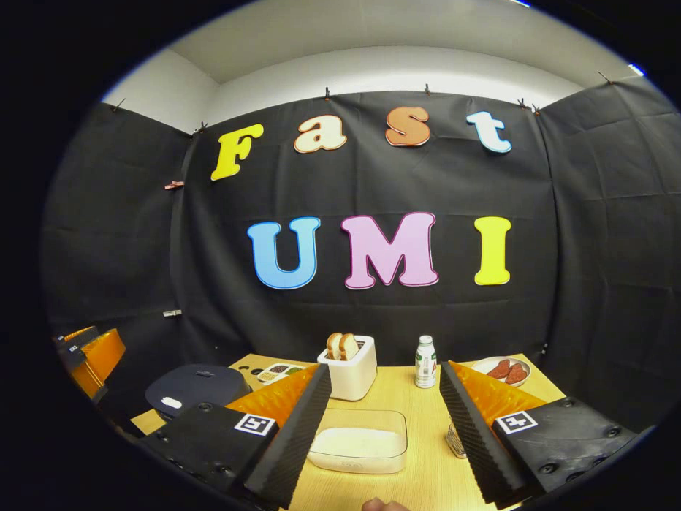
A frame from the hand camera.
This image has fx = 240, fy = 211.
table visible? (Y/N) Y
